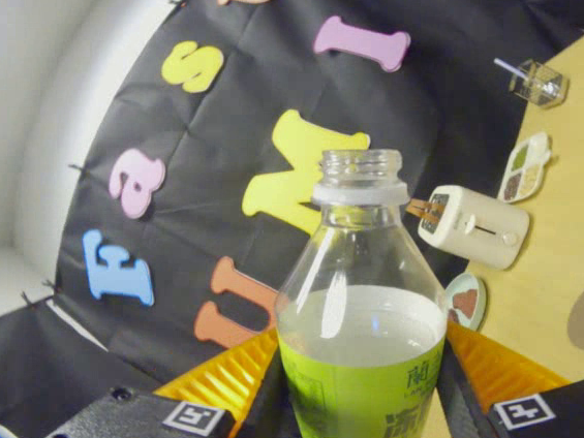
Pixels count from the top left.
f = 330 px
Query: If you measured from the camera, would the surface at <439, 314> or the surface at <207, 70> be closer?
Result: That would be the surface at <439, 314>.
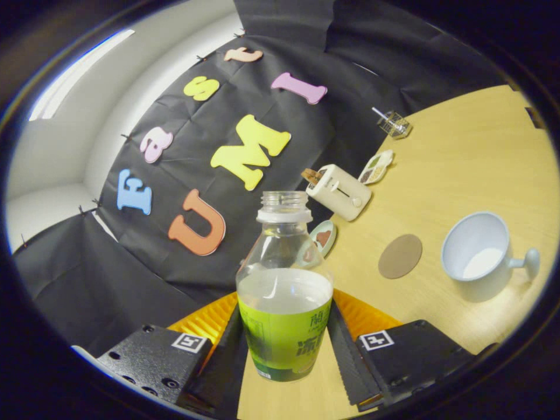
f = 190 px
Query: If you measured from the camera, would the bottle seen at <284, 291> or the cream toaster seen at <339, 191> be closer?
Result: That would be the bottle.
